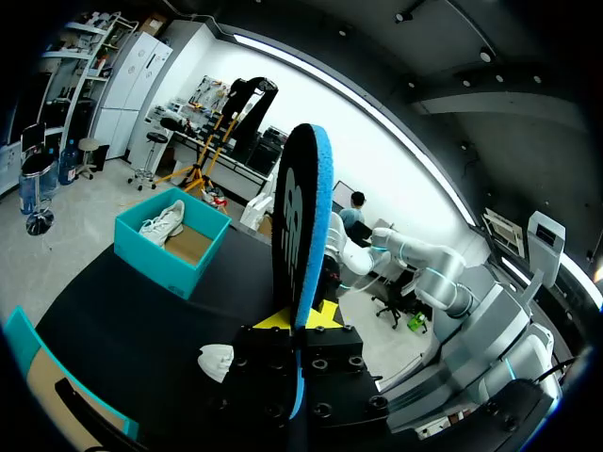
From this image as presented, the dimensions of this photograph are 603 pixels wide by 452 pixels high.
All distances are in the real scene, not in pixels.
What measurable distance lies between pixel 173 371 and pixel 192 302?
0.235 metres

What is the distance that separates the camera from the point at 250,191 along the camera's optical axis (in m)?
3.207

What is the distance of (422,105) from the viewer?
2.041 metres

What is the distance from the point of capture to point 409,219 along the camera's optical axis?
3508 mm

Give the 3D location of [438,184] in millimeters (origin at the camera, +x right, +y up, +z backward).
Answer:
(2848, 962, -3290)

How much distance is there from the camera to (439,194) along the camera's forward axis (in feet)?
11.045

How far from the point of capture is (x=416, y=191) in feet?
10.884

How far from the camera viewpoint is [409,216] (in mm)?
3480

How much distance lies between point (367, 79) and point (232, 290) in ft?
10.408

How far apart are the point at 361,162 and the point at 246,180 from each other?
1928mm

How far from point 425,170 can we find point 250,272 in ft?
12.463

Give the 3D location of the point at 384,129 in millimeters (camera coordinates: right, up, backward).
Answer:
(1460, 1743, -2881)

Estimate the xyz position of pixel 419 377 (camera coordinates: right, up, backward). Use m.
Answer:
(0.537, -0.655, -0.587)

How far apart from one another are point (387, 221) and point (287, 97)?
279.6cm

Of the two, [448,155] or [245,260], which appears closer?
[245,260]

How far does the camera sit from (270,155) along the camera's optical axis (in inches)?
101.92

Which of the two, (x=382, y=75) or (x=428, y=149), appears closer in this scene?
(x=382, y=75)

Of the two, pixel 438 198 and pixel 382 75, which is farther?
pixel 438 198

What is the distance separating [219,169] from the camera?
3.010 meters

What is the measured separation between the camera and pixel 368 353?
1863 mm

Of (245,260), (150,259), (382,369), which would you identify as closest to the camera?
(150,259)

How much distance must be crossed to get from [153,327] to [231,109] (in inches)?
89.16

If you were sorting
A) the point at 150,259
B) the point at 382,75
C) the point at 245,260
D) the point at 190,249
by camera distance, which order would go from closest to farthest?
1. the point at 150,259
2. the point at 190,249
3. the point at 245,260
4. the point at 382,75
